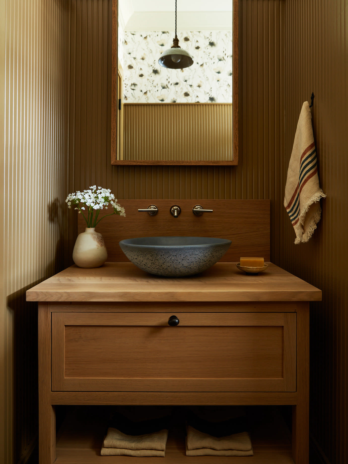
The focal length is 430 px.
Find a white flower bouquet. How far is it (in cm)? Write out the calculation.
Location: (94, 203)
Edge pixels: (65, 200), (124, 208)
Apparent span = √((124 - 65)² + (208 - 200)²) = 60 px
Real span ≈ 23.4 cm
Distance from the camera = focal length × real span / apparent span = 430 × 23.4 / 60 = 167.7 cm
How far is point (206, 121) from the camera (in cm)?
182.9
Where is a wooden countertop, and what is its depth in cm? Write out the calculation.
Location: (172, 288)
Edge pixels: (29, 290), (321, 292)
Apparent span = √((321 - 29)² + (292 - 290)²) = 292 px
Real span ≈ 92.2 cm
Distance from the camera = focal length × real span / apparent span = 430 × 92.2 / 292 = 135.8 cm
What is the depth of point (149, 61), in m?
1.820
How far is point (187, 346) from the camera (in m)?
1.313
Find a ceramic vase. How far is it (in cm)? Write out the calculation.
Location: (89, 249)
Edge pixels: (88, 266), (91, 227)
Apparent span = √((91 - 88)² + (266 - 227)²) = 39 px
Real span ≈ 15.3 cm
Distance from the camera = focal length × real span / apparent span = 430 × 15.3 / 39 = 168.7 cm
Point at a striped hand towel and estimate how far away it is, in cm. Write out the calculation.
Location: (303, 181)
Edge pixels: (303, 241), (305, 101)
Apparent span = √((305 - 303)² + (241 - 101)²) = 140 px
Real span ≈ 48.4 cm
Distance from the camera = focal length × real span / apparent span = 430 × 48.4 / 140 = 148.7 cm
